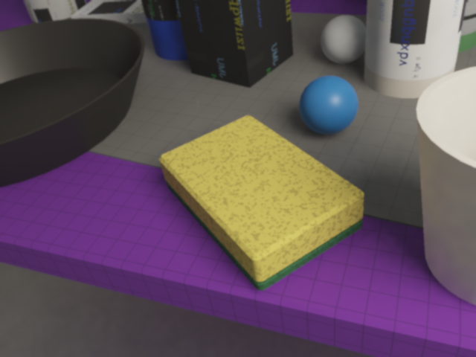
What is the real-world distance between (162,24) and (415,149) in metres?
0.27

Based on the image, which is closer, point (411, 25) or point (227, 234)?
point (227, 234)

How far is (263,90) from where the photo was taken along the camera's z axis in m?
0.38

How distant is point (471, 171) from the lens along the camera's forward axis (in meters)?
0.15

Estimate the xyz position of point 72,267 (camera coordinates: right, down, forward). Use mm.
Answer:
(-100, 53, 269)

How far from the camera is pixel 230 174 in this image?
25.4 centimetres

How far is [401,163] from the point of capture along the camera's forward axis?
281mm

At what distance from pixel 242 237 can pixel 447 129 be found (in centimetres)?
10.7

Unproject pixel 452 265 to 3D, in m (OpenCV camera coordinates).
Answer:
(0.092, 0.038, 0.193)

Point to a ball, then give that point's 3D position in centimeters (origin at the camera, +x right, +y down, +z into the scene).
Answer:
(328,105), at (5.8, -4.7, 28.8)

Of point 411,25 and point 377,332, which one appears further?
point 411,25

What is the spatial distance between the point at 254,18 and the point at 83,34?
193 millimetres

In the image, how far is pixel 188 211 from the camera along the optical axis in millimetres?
272

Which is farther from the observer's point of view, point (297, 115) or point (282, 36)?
point (282, 36)

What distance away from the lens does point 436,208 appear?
0.18 meters

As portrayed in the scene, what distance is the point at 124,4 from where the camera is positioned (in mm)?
578

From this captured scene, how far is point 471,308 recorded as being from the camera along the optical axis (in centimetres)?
20.0

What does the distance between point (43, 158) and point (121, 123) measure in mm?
76
